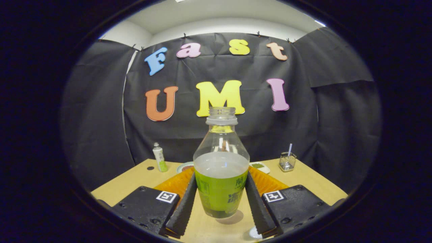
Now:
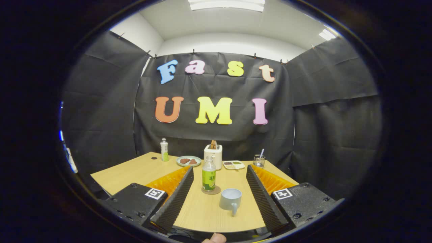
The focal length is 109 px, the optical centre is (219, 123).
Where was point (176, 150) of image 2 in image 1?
[177, 154]
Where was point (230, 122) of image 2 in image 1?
[242, 111]
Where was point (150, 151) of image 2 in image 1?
[146, 158]
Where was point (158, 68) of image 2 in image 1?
[146, 59]
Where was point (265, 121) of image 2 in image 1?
[286, 106]
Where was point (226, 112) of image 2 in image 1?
[235, 98]
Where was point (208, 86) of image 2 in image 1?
[208, 69]
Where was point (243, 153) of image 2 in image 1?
[264, 149]
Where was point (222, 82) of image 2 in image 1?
[226, 62]
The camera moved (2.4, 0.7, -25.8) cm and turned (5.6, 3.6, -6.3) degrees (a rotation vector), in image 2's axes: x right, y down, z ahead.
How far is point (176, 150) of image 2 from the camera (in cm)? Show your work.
Same point in image 1: (177, 154)
Lens distortion: too large to triangulate
Estimated depth: about 96.4 cm
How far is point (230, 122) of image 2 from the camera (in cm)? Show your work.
Same point in image 1: (242, 111)
Lens distortion: small
Corrected for the turn = (242, 111) rotated by (-5.6, -3.6, 6.3) degrees = (235, 124)
Shift in x = 235 - 230 = 5 px, too small to triangulate
Estimated depth: about 102.1 cm
